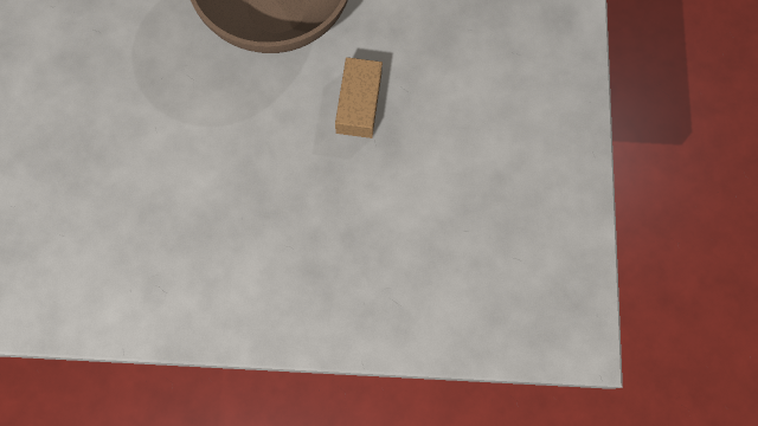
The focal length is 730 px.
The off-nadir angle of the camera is 16°.
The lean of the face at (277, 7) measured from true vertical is 90°.
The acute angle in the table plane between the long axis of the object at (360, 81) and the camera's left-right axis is 82°.
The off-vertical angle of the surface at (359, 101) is 90°.
